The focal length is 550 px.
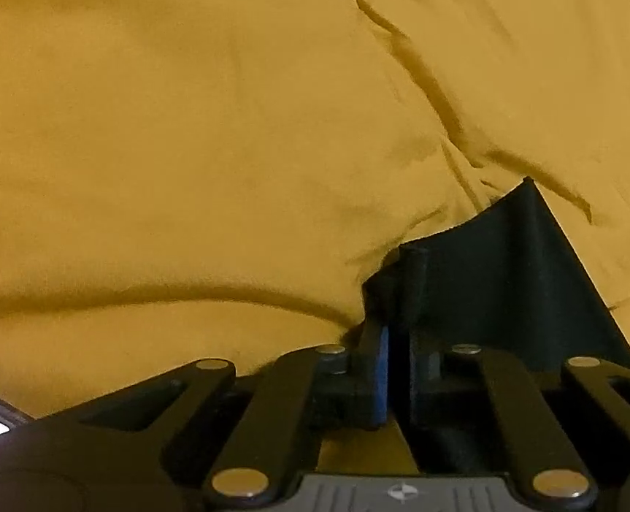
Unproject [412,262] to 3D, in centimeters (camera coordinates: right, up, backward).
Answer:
(2.6, -0.2, -14.7)

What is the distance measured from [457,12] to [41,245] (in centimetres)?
21.6

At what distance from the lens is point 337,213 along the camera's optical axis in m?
0.161

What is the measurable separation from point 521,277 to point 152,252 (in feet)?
0.362

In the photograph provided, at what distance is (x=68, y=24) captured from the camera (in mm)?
128

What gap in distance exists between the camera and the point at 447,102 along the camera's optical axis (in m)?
0.206

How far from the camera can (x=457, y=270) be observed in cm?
16.0

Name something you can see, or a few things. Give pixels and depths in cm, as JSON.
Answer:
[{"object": "pants", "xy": [503, 284], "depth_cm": 16.2}, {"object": "bedspread", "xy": [181, 36], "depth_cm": 14.7}]

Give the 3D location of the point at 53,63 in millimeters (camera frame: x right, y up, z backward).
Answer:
(-70, 47, -124)

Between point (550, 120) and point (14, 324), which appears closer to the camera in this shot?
point (14, 324)

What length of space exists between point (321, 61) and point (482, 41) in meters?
0.104

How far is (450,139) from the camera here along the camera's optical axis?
20.8 centimetres

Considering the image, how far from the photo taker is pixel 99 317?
11.7 centimetres

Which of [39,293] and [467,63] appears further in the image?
[467,63]

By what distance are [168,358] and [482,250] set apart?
0.100 metres

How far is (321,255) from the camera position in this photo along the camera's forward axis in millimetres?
151

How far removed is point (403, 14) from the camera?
0.216 metres

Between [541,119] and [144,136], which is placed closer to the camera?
[144,136]
